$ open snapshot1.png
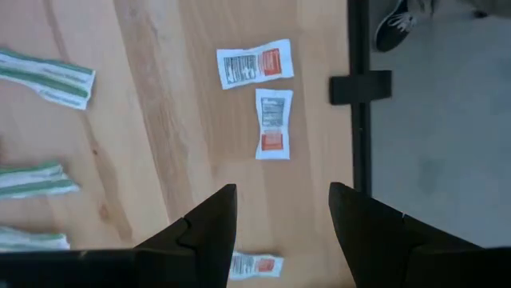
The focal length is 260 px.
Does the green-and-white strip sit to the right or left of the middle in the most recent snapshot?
Left
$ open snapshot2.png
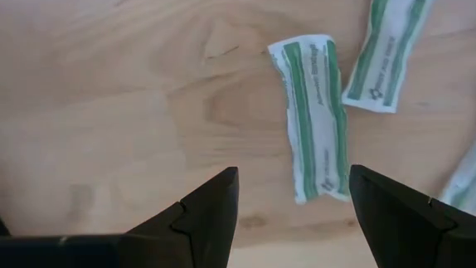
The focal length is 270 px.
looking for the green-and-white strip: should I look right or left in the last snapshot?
Right
